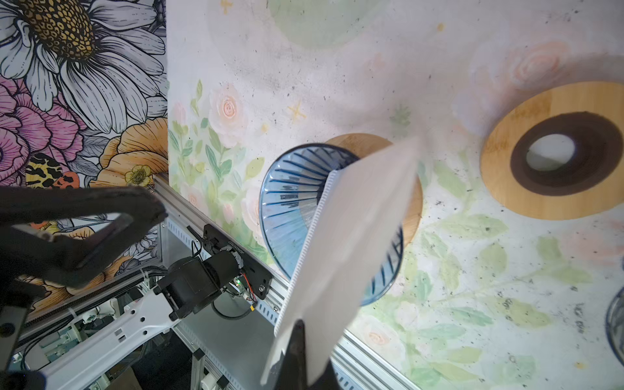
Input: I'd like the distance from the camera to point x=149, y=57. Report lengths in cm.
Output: About 45.2 cm.
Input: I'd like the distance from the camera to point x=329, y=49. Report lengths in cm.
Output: About 26.5 cm.
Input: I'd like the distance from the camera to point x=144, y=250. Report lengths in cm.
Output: About 65.2 cm.
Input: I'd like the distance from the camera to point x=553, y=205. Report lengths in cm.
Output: About 18.3 cm.
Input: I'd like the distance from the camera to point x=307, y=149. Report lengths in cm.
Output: About 12.2 cm.
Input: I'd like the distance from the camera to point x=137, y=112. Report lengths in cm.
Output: About 48.0 cm.
